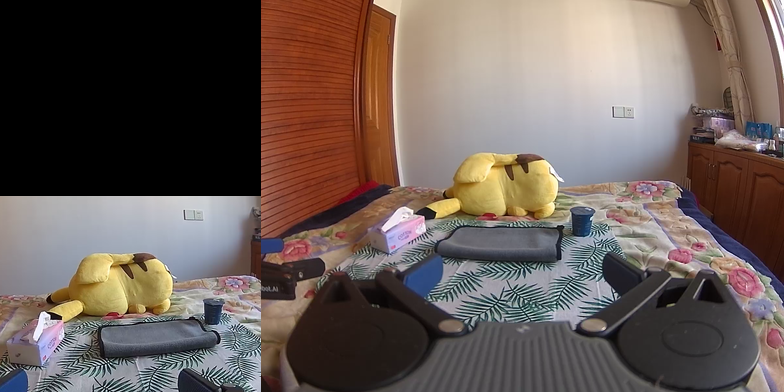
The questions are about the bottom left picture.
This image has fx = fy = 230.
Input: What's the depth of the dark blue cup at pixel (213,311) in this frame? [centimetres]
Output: Roughly 61.5 centimetres.
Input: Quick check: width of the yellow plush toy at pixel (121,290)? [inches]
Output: Best guess: 8.1 inches.
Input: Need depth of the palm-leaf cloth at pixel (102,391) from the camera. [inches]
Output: The camera is 15.3 inches from the palm-leaf cloth at pixel (102,391).
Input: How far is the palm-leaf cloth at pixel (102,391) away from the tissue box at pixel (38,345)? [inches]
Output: Estimated: 6.6 inches.
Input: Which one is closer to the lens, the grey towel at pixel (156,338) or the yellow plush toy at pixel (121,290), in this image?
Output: The closer one is the grey towel.
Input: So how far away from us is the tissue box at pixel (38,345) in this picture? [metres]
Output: Roughly 0.463 metres.
